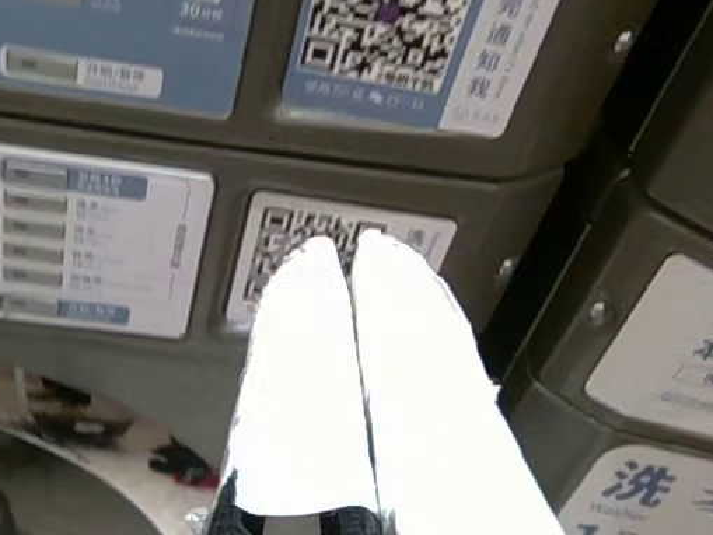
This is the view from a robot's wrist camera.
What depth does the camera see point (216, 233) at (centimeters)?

42.6 centimeters.

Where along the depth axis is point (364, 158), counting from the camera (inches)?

16.1 inches.

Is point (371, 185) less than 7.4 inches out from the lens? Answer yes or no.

No.

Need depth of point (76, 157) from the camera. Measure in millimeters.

389 millimeters.

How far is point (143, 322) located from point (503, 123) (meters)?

0.200 meters.

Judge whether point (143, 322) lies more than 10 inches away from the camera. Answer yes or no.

Yes.

